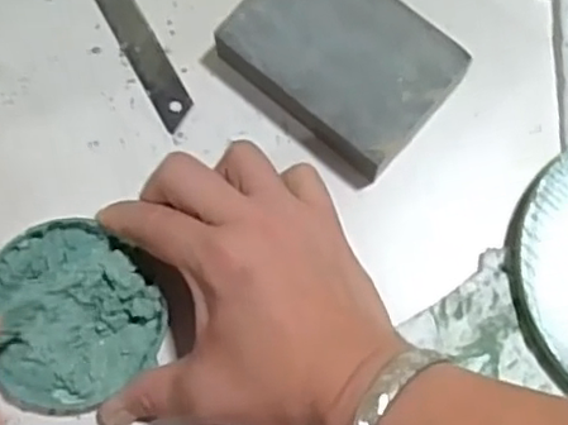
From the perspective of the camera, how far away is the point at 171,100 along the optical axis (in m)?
0.377

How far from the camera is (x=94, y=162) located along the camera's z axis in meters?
0.366

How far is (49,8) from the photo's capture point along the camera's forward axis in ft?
1.271

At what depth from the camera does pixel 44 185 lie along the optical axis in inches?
14.24

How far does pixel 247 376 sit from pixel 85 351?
8.5 centimetres

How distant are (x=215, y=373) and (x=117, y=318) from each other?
0.065m

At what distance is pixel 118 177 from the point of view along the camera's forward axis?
36.4 centimetres

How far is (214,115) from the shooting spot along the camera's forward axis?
376 millimetres

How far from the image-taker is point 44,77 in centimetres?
37.5

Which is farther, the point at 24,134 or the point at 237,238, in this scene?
the point at 24,134

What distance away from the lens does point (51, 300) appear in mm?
337

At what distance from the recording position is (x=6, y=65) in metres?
0.372

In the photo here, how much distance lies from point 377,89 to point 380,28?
3.1 centimetres

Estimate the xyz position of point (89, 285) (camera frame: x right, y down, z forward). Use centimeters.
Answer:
(-8.6, 3.2, 33.6)

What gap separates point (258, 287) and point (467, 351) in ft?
0.347

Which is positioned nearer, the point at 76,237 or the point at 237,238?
the point at 237,238

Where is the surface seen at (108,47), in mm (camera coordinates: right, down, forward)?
(-86, -80, 383)

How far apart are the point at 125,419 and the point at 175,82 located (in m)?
0.162

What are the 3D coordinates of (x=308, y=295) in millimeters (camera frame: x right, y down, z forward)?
(9, 33, 302)

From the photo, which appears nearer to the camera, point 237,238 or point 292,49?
point 237,238

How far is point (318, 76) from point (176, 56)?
2.95 inches
